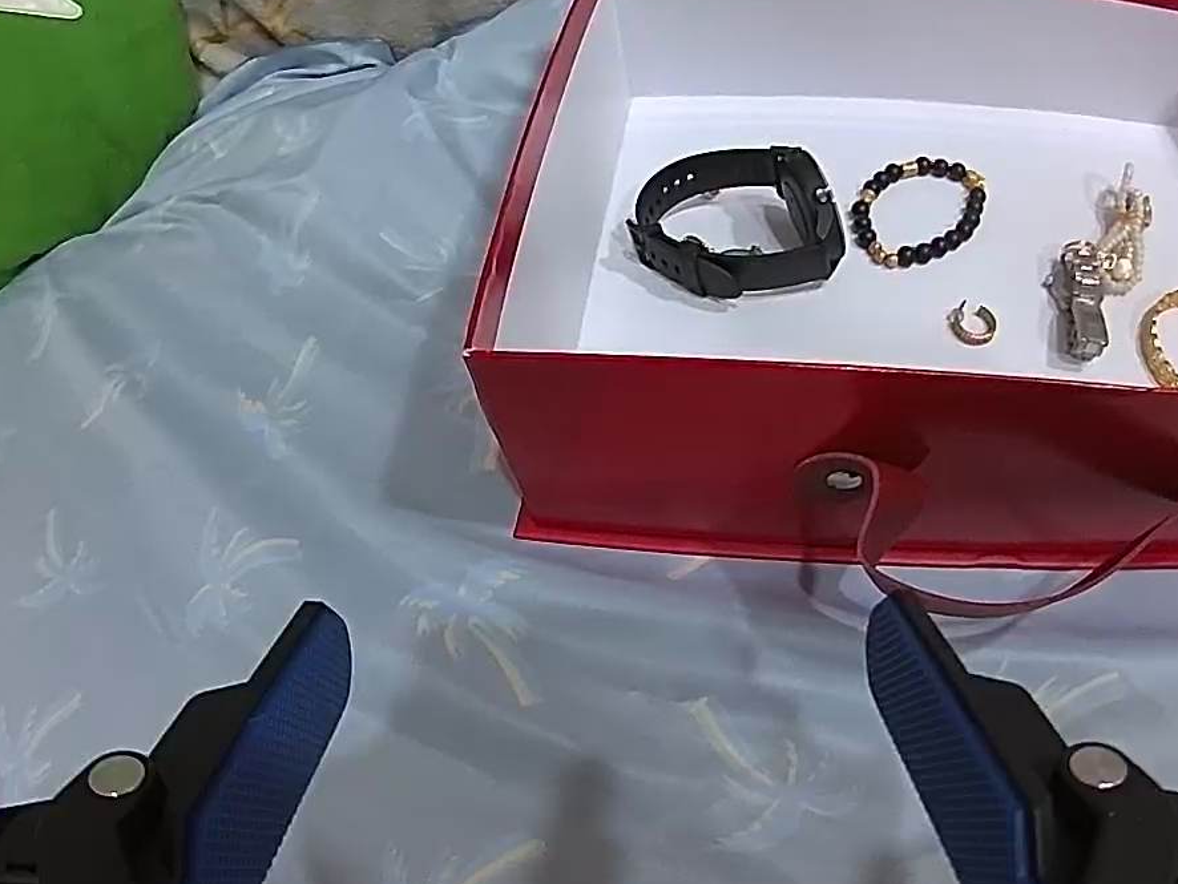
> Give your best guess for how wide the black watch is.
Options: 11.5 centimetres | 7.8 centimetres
7.8 centimetres
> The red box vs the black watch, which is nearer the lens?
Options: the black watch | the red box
the red box
